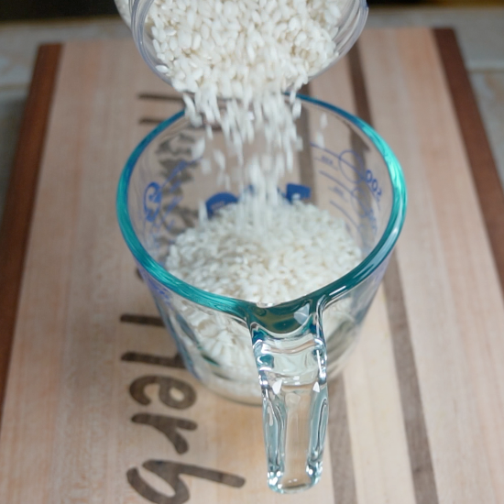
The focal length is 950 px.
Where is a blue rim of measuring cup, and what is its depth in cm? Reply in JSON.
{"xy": [284, 306], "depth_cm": 35.5}
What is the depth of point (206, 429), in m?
0.44
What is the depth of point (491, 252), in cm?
49.1
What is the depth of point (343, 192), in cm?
47.8
